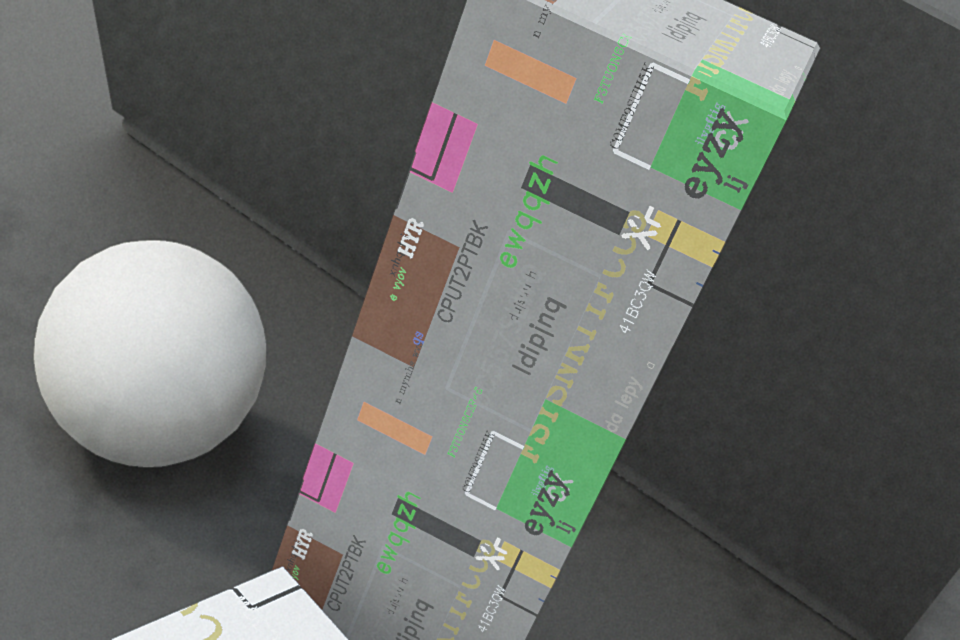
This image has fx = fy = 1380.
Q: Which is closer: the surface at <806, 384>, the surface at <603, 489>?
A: the surface at <806, 384>
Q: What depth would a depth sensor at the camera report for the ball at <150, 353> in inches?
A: 12.6 inches
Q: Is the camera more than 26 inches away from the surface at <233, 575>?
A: no
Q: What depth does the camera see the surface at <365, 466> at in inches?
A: 9.3 inches
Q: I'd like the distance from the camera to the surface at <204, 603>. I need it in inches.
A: 9.1 inches
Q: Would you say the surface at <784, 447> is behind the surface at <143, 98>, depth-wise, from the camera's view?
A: no
